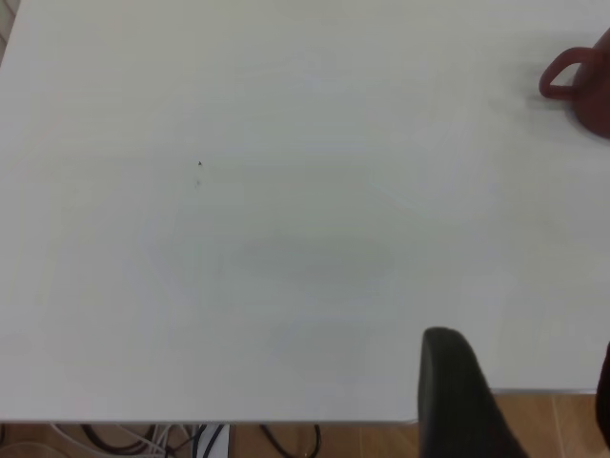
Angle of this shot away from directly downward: 26°
